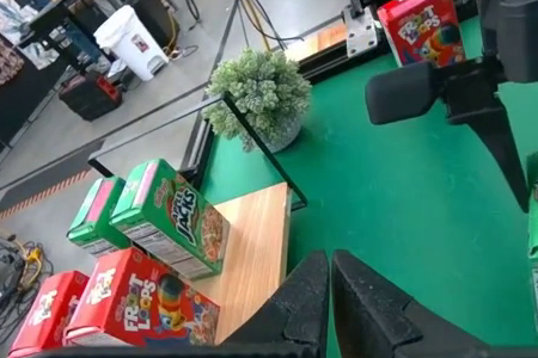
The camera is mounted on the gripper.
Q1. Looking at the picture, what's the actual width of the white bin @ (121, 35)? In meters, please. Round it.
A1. ~0.4 metres

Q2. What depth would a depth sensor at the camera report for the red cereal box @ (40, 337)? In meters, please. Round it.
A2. ~0.3 metres

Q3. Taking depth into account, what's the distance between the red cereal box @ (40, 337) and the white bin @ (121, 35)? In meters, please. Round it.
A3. ~3.7 metres

